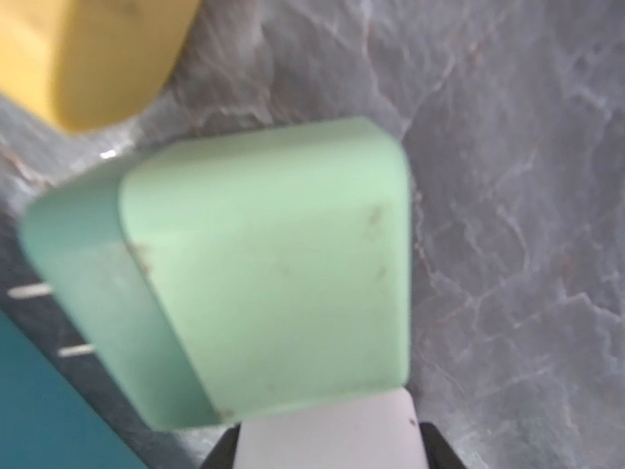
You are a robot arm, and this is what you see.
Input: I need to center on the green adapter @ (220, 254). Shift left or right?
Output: Left.
